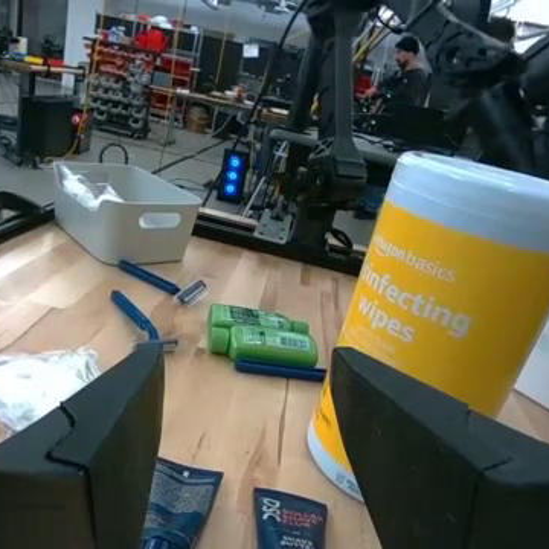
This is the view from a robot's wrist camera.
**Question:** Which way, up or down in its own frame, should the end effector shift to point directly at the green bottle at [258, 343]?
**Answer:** Down.

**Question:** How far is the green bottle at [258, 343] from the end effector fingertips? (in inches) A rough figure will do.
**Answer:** 11 inches.

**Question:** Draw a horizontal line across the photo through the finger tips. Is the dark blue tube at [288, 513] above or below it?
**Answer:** Below.

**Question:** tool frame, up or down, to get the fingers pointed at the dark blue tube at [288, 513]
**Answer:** Down.

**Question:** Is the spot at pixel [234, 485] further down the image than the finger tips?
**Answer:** Yes.

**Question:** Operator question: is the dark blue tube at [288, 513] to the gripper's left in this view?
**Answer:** no

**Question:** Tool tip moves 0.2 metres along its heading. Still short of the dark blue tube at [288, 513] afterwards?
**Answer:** no

